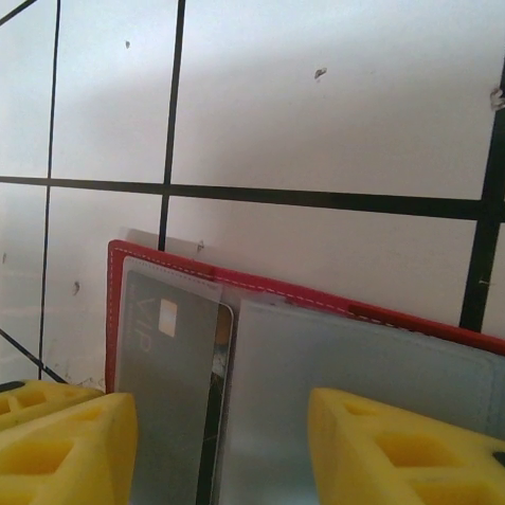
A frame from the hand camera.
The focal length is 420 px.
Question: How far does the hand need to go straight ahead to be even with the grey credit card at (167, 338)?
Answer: about 1.8 inches

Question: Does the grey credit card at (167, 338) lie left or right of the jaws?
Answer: left

